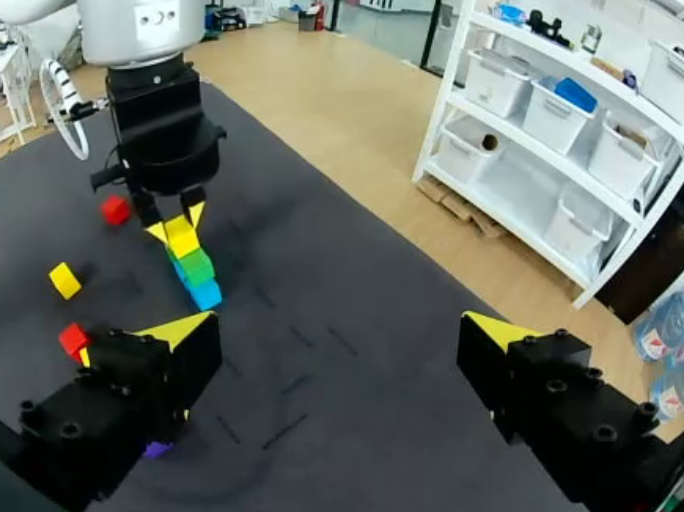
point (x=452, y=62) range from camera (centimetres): 124.0
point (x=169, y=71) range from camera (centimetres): 18.4
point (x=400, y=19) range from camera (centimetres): 293.0
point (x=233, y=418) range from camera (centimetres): 29.9
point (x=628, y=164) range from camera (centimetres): 89.3
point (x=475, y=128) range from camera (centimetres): 143.5
